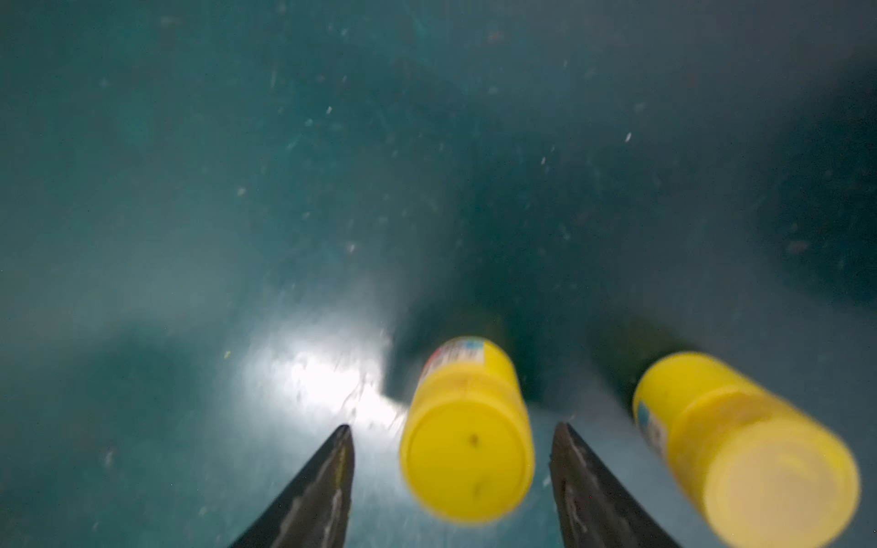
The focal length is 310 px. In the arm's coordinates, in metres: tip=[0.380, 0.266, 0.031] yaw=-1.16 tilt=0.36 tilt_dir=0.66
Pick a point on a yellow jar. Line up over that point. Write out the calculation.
Yellow jar: pixel (467, 450)
Spot straight below the gripper: (447, 443)
Error right in the picture ≈ 0.007 m
Error up in the picture ≈ 0.013 m (as if seen from straight overhead; perspective puts the point's pixel below the landing spot)
Picture right, in the arm's axes = (cos(yaw), sin(yaw)) = (cos(-1.16), sin(-1.16)) = (0.399, -0.917)
Picture up, in the arm's axes = (-sin(yaw), cos(yaw)) = (0.917, 0.399)
Move = error right × picture right + error up × picture up = 0.007 × (0.399, -0.917) + 0.013 × (0.917, 0.399) = (0.015, -0.001) m
Goal = tip + move = (0.380, 0.266) + (0.015, -0.001) = (0.395, 0.265) m
Distance to move = √(0.015² + (-0.001)²) = 0.015 m
Lined up before the move (within 0.02 m)? 0.015 < 0.02, so yes
